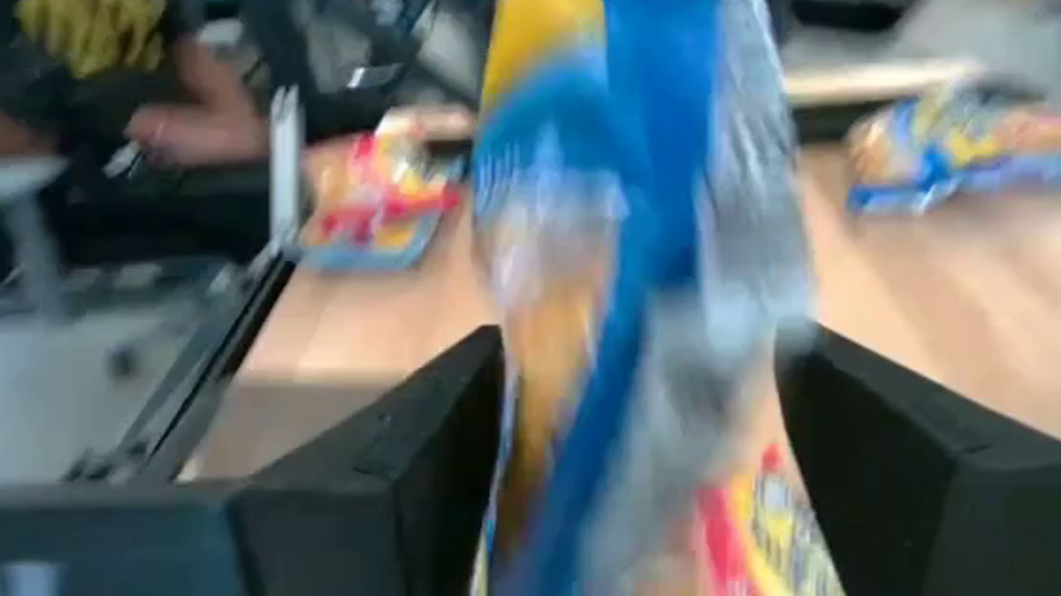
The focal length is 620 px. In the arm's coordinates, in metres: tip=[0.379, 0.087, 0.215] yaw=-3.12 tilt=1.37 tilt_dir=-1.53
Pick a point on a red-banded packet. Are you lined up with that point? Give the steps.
Red-banded packet: at (766, 549)
Where the gripper would land if lowered vertically: (631, 357)
Offset right in the picture ≈ 0.056 m
Offset up in the picture ≈ 0.080 m (measured in the arm's xy plane; from this camera angle, the point appears below the landing spot)
Picture right, in the arm's axes = (cos(yaw), sin(yaw)) = (cos(-3.12), sin(-3.12)) = (-1.000, -0.022)
Picture up, in the arm's axes = (-sin(yaw), cos(yaw)) = (0.022, -1.000)
Move = offset right × picture right + offset up × picture up = 0.056 × (-1.000, -0.022) + 0.080 × (0.022, -1.000) = (-0.054, -0.081) m
Target = tip + move = (0.379, 0.087) + (-0.054, -0.081) = (0.325, 0.006) m
Length of the move = √((-0.054)² + (-0.081)²) = 0.097 m
Lined up (within 0.02 m)? 0.097 ≥ 0.02, so no
